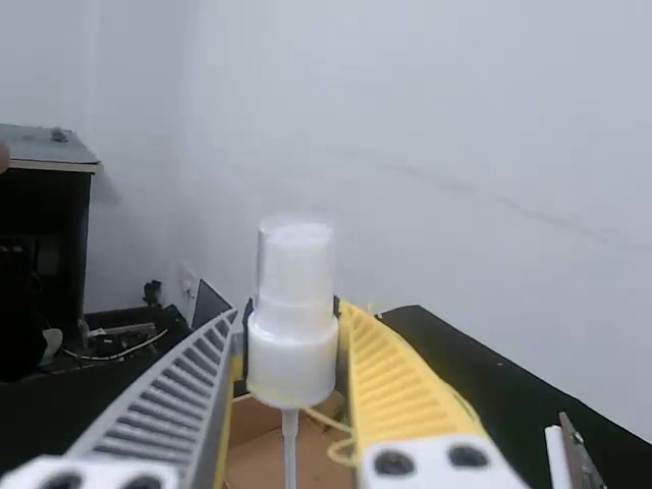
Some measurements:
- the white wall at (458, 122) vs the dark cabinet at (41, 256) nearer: The white wall
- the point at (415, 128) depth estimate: 83.2 cm
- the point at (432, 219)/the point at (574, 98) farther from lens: The point at (432, 219)
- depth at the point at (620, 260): 59.7 cm
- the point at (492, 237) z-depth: 73.2 cm
